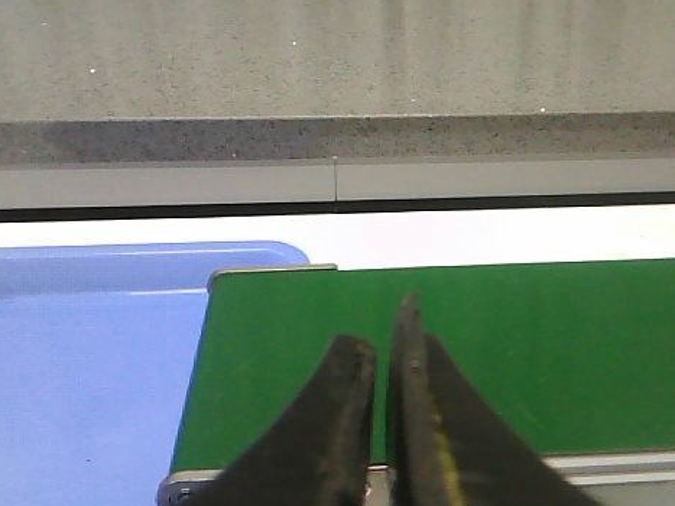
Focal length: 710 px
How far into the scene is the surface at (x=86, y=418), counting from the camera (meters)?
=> 0.442 m from the camera.
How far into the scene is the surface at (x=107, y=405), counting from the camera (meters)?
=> 0.450 m from the camera.
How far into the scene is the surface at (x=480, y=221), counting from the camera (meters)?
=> 0.614 m from the camera.
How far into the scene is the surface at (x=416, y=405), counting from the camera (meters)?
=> 0.090 m from the camera.
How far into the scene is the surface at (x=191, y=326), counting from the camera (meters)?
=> 0.508 m from the camera.
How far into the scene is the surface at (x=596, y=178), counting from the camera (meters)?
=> 0.616 m from the camera.
